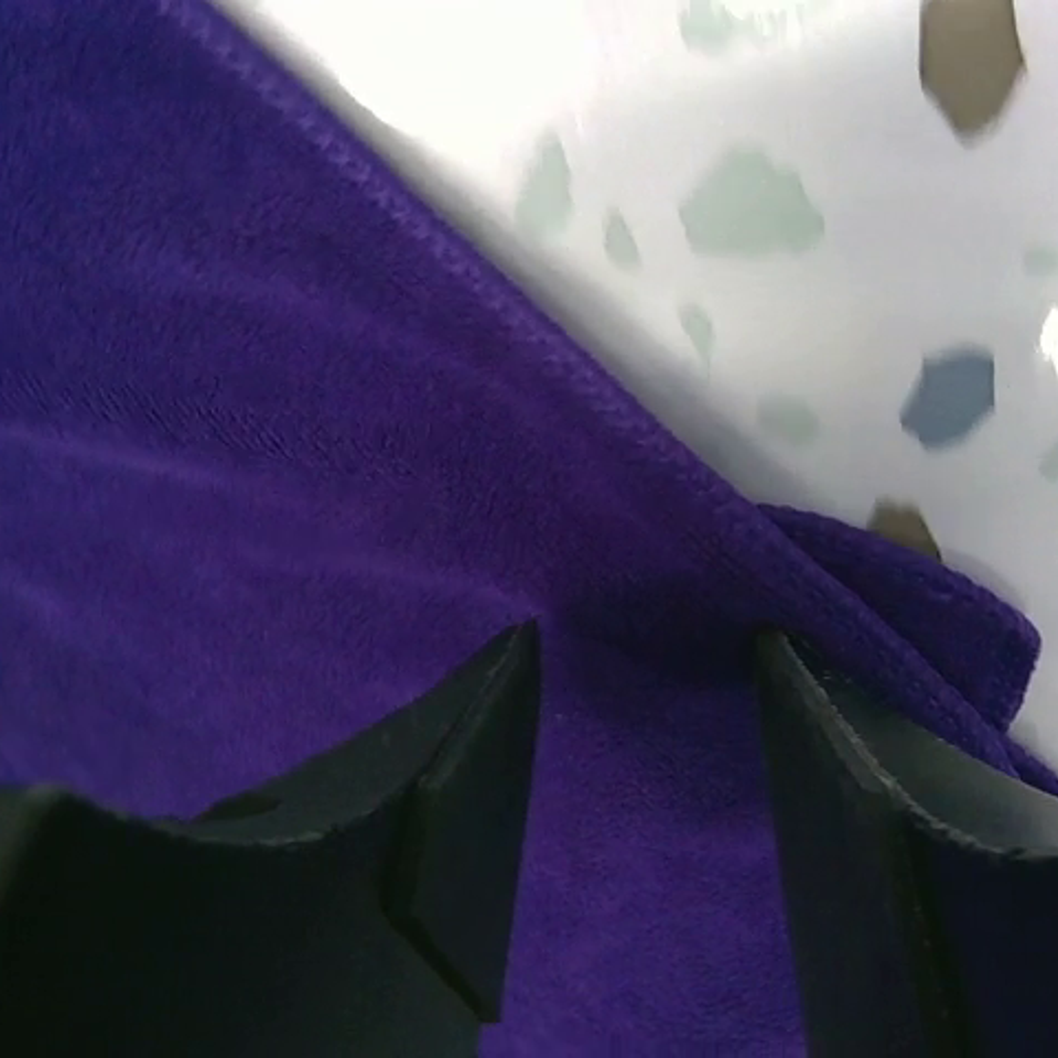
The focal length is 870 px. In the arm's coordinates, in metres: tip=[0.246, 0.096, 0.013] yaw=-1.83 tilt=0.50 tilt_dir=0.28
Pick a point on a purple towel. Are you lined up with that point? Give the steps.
Purple towel: pixel (267, 452)
Going straight down, the gripper lands at: (646, 646)
Offset right in the image ≈ -0.069 m
Offset up in the image ≈ 0.029 m
Image right, in the arm's axes = (cos(yaw), sin(yaw)) = (cos(-1.83), sin(-1.83)) = (-0.256, -0.967)
Image up, in the arm's axes = (-sin(yaw), cos(yaw)) = (0.967, -0.256)
Move = offset right * image right + offset up * image up = -0.069 * (-0.256, -0.967) + 0.029 * (0.967, -0.256) = (0.046, 0.059) m
Target = tip + move = (0.246, 0.096) + (0.046, 0.059) = (0.292, 0.155) m
Distance to move = sqrt(0.046^2 + 0.059^2) = 0.075 m
Lined up (within 0.02 m)? 0.075 >= 0.02, so no
